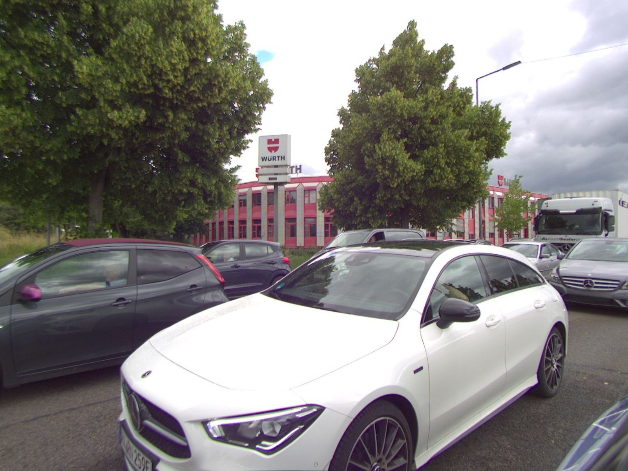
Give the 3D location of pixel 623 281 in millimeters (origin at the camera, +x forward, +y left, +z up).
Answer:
(7920, -5980, -855)

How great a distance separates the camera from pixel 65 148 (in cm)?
990

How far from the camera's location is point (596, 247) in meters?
10.1

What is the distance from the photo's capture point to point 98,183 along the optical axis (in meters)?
11.7

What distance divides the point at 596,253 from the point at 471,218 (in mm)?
35772

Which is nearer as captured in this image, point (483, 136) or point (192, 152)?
point (192, 152)

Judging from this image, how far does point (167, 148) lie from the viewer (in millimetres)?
11084

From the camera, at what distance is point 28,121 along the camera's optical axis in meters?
8.72

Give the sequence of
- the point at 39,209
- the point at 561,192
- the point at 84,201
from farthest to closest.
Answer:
the point at 561,192 > the point at 84,201 > the point at 39,209

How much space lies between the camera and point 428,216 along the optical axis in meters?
20.5

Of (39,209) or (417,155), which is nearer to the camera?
(39,209)

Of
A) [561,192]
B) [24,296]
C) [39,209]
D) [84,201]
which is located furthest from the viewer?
[561,192]

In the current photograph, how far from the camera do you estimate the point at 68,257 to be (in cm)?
373

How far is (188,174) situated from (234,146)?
167cm

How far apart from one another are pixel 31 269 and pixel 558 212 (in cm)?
1965

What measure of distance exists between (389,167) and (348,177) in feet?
9.92

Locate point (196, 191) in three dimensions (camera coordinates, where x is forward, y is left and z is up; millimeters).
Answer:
(11654, 3574, 1286)

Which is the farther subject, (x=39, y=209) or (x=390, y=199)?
(x=390, y=199)

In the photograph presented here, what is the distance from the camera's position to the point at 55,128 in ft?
33.0

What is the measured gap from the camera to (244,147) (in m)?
12.3

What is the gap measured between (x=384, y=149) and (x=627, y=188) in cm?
1122

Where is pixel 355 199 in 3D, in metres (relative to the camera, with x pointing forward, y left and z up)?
(19.31, -2.03, 1.72)

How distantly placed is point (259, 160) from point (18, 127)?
1910cm
